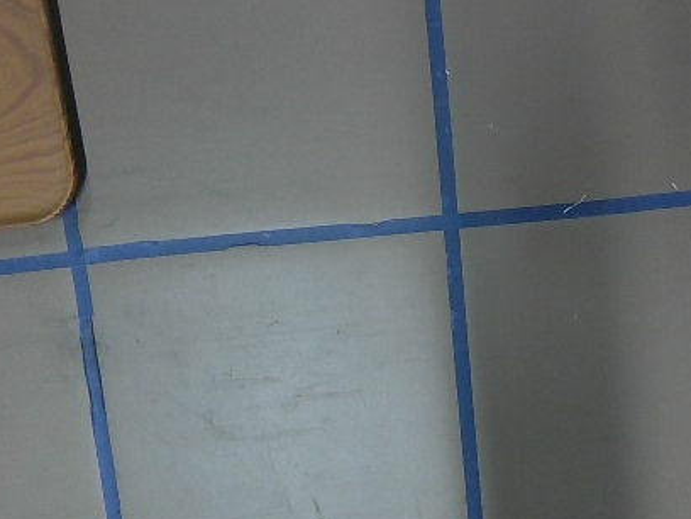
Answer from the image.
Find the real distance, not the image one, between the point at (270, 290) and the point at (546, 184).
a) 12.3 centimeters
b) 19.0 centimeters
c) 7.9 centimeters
b
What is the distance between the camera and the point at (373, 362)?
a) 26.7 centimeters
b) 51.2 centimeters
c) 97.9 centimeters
b
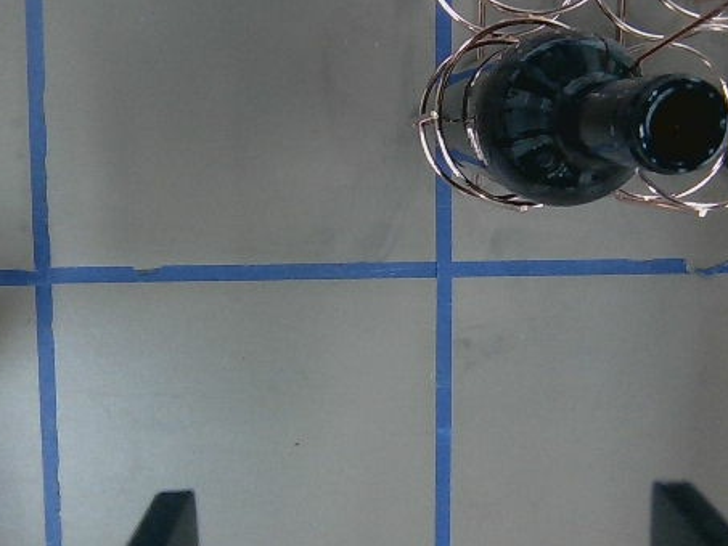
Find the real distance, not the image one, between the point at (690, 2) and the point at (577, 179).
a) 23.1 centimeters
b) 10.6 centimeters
a
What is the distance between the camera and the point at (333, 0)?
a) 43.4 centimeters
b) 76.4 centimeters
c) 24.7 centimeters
a
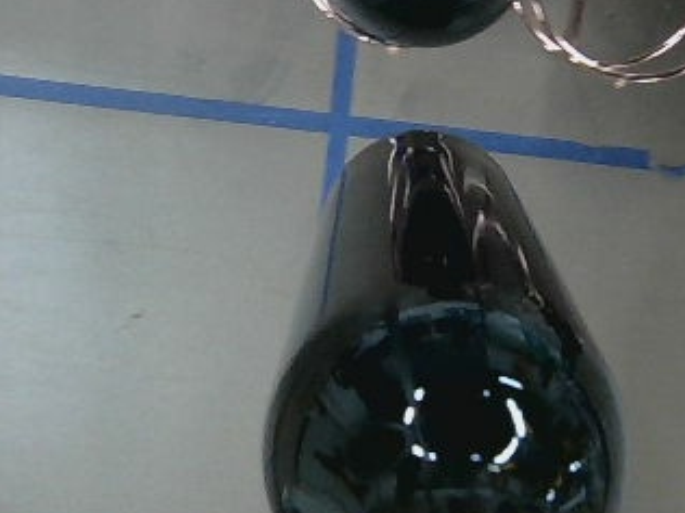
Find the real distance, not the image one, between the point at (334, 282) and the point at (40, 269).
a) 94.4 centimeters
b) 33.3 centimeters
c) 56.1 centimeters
b
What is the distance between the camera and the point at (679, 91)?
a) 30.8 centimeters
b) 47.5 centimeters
b
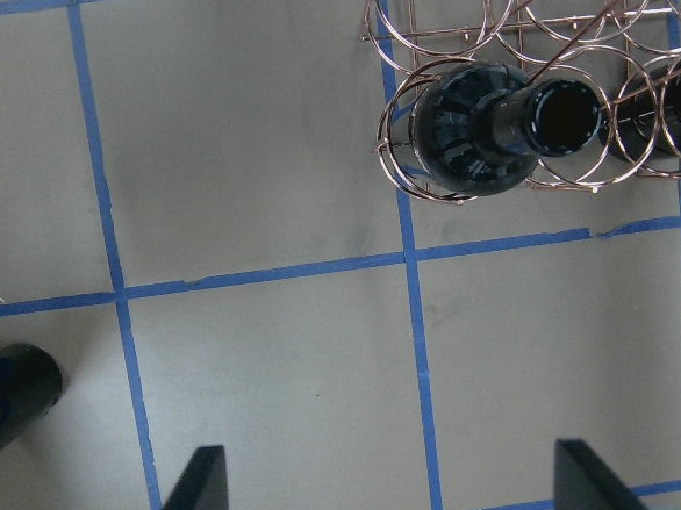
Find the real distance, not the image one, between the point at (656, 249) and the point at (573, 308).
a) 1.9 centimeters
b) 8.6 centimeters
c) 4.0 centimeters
b
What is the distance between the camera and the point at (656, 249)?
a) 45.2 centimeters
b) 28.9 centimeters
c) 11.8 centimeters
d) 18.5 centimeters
a
